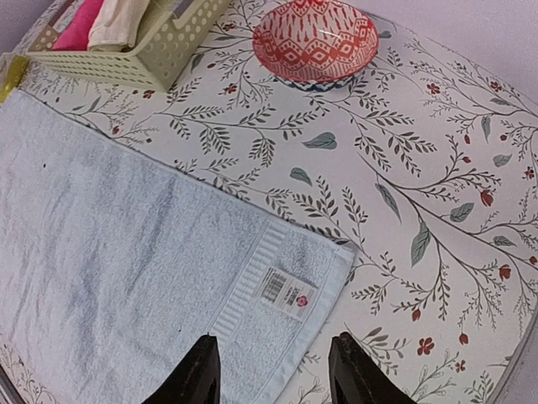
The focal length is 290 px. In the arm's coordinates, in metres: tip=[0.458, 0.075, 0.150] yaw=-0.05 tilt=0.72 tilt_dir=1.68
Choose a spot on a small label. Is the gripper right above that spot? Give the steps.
Small label: pixel (281, 289)
Going straight down, the gripper lands at: (296, 306)
Offset right in the picture: about -0.013 m
Offset up in the picture: about 0.014 m
Picture right, in the arm's axes = (cos(yaw), sin(yaw)) = (cos(-0.05), sin(-0.05)) = (0.999, -0.050)
Picture up, in the arm's axes = (-sin(yaw), cos(yaw)) = (0.050, 0.999)
Move = offset right * picture right + offset up * picture up = -0.013 * (0.999, -0.050) + 0.014 * (0.050, 0.999) = (-0.012, 0.015) m
Goal = tip + move = (0.458, 0.075) + (-0.012, 0.015) = (0.446, 0.090) m
Distance to move = sqrt((-0.012)^2 + 0.015^2) = 0.019 m
Lined up (within 0.02 m)? 0.019 < 0.02, so yes
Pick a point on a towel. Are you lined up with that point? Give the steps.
Towel: pixel (114, 29)
Going straight down, the gripper lands at: (296, 306)
Offset right in the picture: about -0.225 m
Offset up in the picture: about 0.338 m
Picture right, in the arm's axes = (cos(yaw), sin(yaw)) = (cos(-0.05), sin(-0.05)) = (0.999, -0.050)
Picture up, in the arm's axes = (-sin(yaw), cos(yaw)) = (0.050, 0.999)
Move = offset right * picture right + offset up * picture up = -0.225 * (0.999, -0.050) + 0.338 * (0.050, 0.999) = (-0.208, 0.349) m
Goal = tip + move = (0.458, 0.075) + (-0.208, 0.349) = (0.250, 0.424) m
Distance to move = sqrt((-0.208)^2 + 0.349^2) = 0.406 m
Lined up (within 0.02 m)? 0.406 >= 0.02, so no
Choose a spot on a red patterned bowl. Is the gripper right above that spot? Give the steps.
Red patterned bowl: pixel (314, 44)
Going straight down, the gripper lands at: (296, 306)
Offset right in the picture: about 0.035 m
Offset up in the picture: about 0.261 m
Picture right, in the arm's axes = (cos(yaw), sin(yaw)) = (cos(-0.05), sin(-0.05)) = (0.999, -0.050)
Picture up, in the arm's axes = (-sin(yaw), cos(yaw)) = (0.050, 0.999)
Move = offset right * picture right + offset up * picture up = 0.035 * (0.999, -0.050) + 0.261 * (0.050, 0.999) = (0.048, 0.259) m
Goal = tip + move = (0.458, 0.075) + (0.048, 0.259) = (0.506, 0.334) m
Distance to move = sqrt(0.048^2 + 0.259^2) = 0.263 m
Lined up (within 0.02 m)? 0.263 >= 0.02, so no
